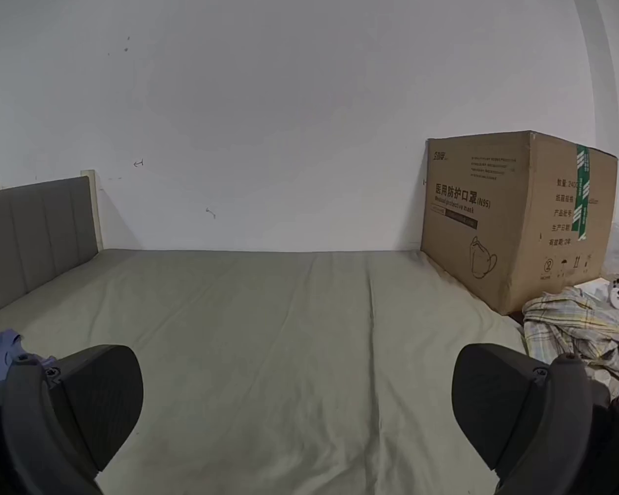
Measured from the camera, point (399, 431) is 357mm away.
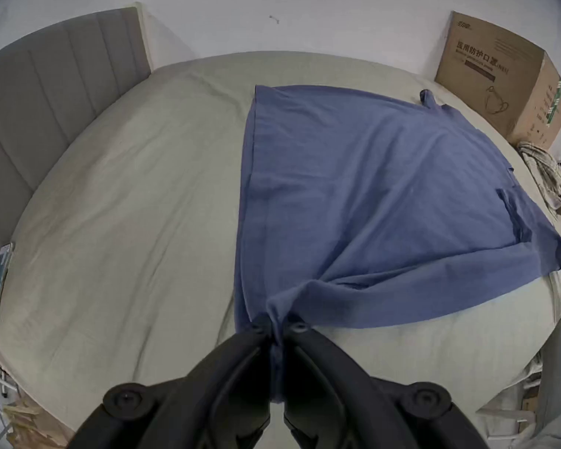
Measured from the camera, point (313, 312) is 135mm away.
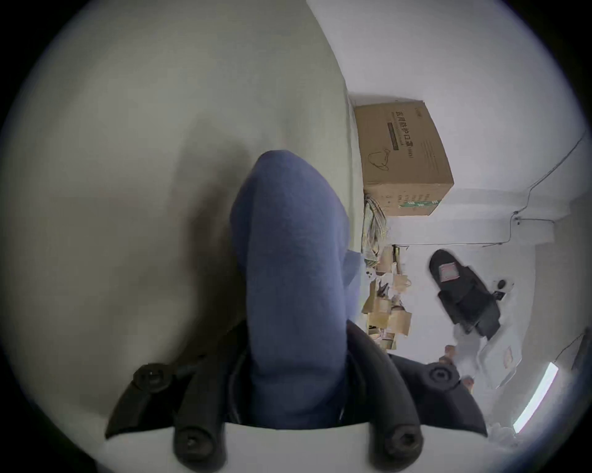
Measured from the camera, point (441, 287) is 132mm away.
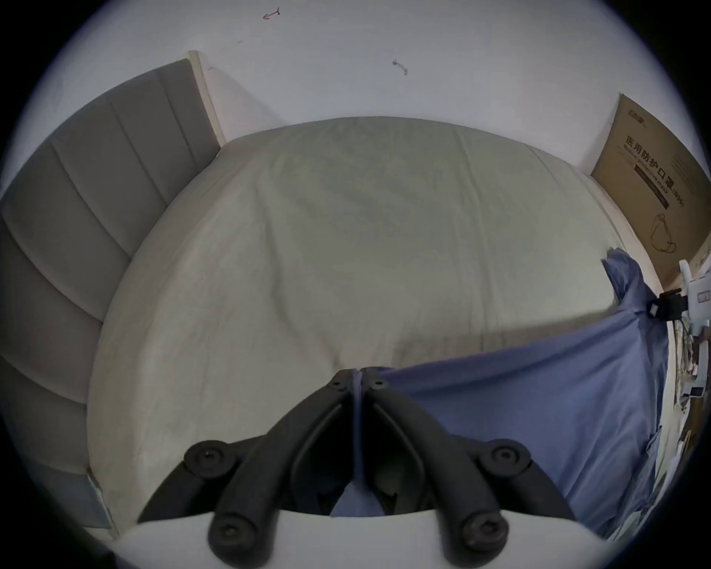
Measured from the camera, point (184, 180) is 390mm away.
